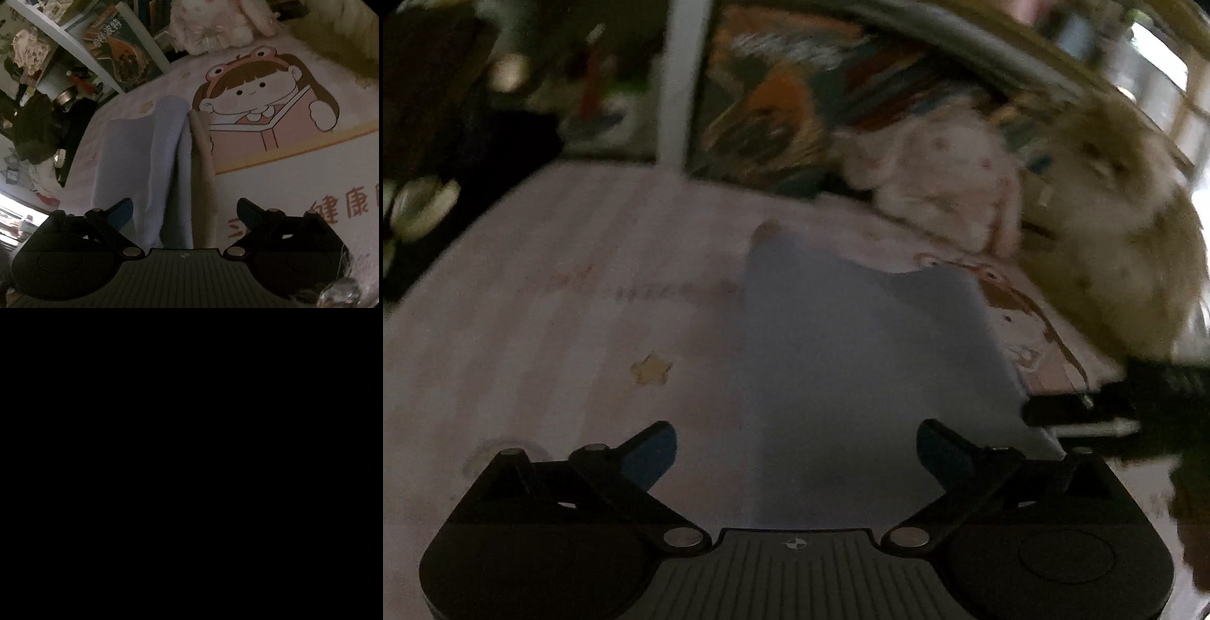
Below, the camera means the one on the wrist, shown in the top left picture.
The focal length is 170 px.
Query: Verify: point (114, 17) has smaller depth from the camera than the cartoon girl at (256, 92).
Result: No
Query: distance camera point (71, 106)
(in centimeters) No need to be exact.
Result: ~65 centimeters
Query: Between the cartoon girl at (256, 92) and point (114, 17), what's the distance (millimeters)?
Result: ~360 millimeters
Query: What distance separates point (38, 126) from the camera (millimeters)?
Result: ~507 millimeters
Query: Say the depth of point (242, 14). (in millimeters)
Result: ~228 millimeters
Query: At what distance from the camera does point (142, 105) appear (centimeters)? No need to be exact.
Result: ~39 centimeters
